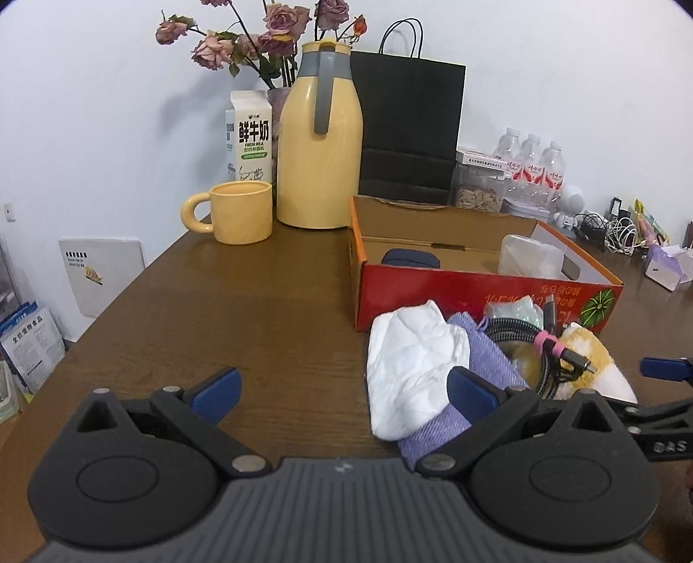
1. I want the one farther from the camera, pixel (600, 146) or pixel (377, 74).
pixel (600, 146)
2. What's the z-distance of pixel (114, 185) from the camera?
Around 728 mm.
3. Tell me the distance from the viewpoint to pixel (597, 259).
569 mm from the camera.
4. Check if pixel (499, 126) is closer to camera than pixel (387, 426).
no
